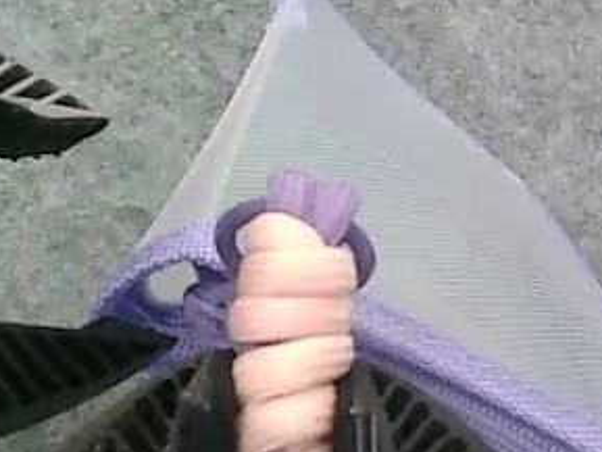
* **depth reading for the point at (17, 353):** 13.6 centimeters.
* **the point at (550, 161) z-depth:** 36.7 centimeters.
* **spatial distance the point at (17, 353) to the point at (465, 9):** 29.1 centimeters.
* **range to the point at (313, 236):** 11.9 centimeters.
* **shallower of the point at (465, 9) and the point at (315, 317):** The point at (315, 317).
